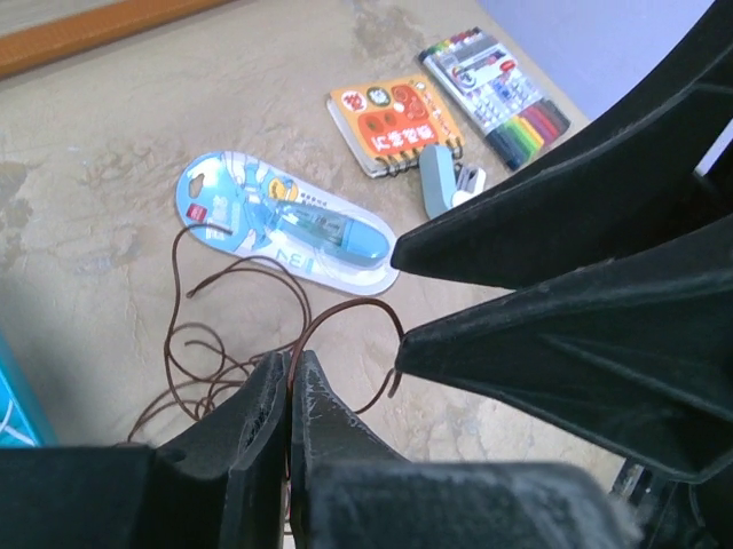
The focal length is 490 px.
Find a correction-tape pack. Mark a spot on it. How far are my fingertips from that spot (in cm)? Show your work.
Where the fingertips would meet: at (292, 362), depth ~ 14.8 cm
Correction-tape pack: at (289, 223), depth ~ 33.9 cm
Forward = object depth - fingertip depth = 33.9 - 14.8 = 19.1 cm
Right of the fingertips ~ -1.3 cm
Down from the fingertips ~ -6.3 cm
Total distance = sqrt(forward**2 + right**2 + down**2) = sqrt(19.1**2 + (-1.3)**2 + (-6.3)**2) = 20.2 cm
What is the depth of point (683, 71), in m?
0.13
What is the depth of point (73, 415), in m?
0.27
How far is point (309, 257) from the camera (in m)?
0.35
